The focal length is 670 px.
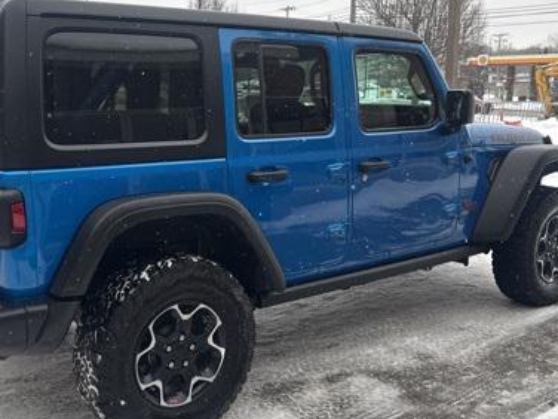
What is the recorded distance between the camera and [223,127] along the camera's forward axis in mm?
3170

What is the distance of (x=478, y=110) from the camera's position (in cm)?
487

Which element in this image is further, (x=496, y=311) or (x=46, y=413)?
(x=496, y=311)

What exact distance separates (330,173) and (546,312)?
2.30 meters

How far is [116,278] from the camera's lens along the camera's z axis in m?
2.87

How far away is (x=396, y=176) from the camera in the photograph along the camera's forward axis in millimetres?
4005

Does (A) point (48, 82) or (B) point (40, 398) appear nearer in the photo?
(A) point (48, 82)

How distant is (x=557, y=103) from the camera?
34.6 meters

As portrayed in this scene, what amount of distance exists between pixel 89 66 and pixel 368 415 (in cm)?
215

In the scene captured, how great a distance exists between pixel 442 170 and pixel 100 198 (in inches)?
93.7

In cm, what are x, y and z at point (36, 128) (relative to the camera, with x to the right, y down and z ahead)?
(-97, -32, 257)

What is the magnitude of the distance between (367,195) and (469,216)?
110cm

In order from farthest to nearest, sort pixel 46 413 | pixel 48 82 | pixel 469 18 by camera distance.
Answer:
pixel 469 18
pixel 46 413
pixel 48 82

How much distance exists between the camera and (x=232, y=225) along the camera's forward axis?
3139 mm

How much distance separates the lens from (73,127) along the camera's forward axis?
8.86ft

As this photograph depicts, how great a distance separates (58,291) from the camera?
2667mm

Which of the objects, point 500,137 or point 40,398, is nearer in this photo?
point 40,398

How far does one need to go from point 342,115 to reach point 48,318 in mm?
1915

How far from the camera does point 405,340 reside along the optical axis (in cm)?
439

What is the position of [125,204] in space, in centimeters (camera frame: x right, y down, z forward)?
(-65, -2, 275)

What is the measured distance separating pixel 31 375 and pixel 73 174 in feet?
5.28

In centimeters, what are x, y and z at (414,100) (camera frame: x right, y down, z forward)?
(83, -67, 422)

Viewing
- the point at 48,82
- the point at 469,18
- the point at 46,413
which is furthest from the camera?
the point at 469,18
